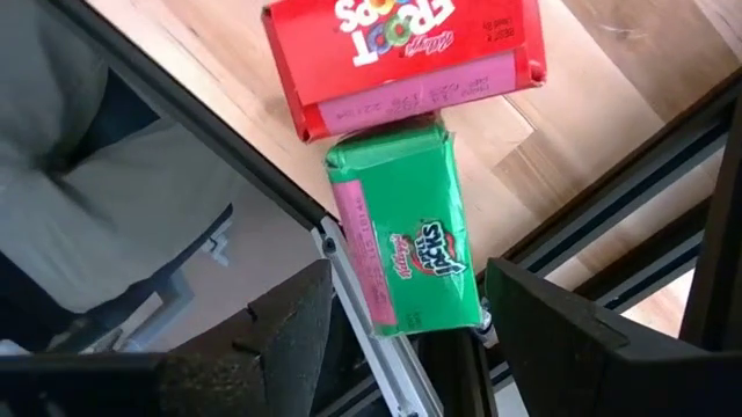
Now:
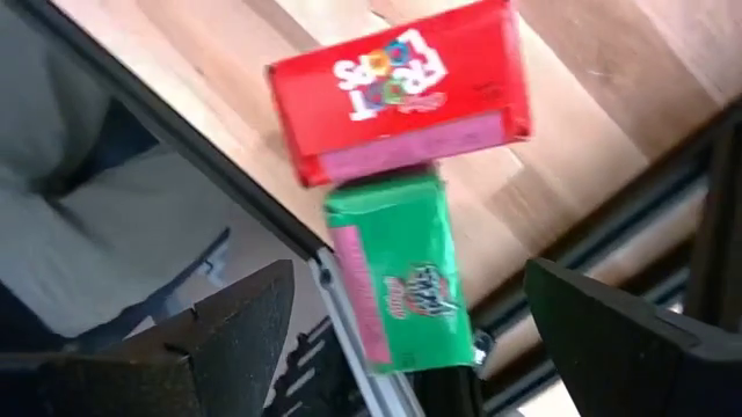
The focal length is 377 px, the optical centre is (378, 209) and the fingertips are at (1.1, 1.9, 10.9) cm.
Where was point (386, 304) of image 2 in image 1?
[392, 263]
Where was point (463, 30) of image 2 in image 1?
out of view
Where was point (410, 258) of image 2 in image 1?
[416, 215]
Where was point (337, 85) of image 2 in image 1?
[338, 26]
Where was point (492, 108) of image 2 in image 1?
[504, 48]
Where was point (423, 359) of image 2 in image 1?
[429, 320]
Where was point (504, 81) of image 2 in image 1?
[518, 17]
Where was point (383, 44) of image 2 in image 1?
out of view
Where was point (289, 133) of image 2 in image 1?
[287, 82]
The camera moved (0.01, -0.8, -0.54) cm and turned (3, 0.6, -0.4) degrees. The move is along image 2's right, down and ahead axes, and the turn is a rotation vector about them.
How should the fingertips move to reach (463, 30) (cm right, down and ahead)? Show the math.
Same point in image 1: out of view, so can't triangulate
Depth ≈ 10.0 cm
Right of the camera = (x - centre x) * depth / focal length = (463 - 378) * 10.0 / 377 = 2.3 cm
Down from the camera = (y - centre y) * depth / focal length = (30 - 209) * 10.0 / 377 = -4.7 cm
From the fingertips = (right, down, depth) - fingertips = (2.3, -4.7, 10.0) - (1.1, 1.9, 10.9) = (1.2, -6.6, -0.9) cm
Is that point where the fingertips would close? no
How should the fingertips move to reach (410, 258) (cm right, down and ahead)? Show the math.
Same point in image 1: (416, 215)
Lens distortion: small
Corrected for the turn = (416, 215) rotated by (-3, -0.6, 0.4) degrees = (412, 235)
Shift in y = 235 - 258 = -23 px
Pixels from centre = 235 - 209 = 26 px
Depth = (focal length * move down - pixels from centre * move ahead) / shift = (377 * (-0.8) - 26 * (-0.54)) / (-23) = (-301.6 - (-14.04)) / (-23) = -287.56 / (-23) = 12.5 cm
Right of the camera = (x - centre x) * depth / focal length = (410 - 378) * 12.5 / 377 = 1.1 cm
Down from the camera = (y - centre y) * depth / focal length = (258 - 209) * 12.5 / 377 = 1.6 cm
From the fingertips = (right, down, depth) - fingertips = (1.1, 1.6, 12.5) - (1.1, 1.9, 10.9) = (0.0, -0.3, 1.6) cm
Is that point where the fingertips would close? no
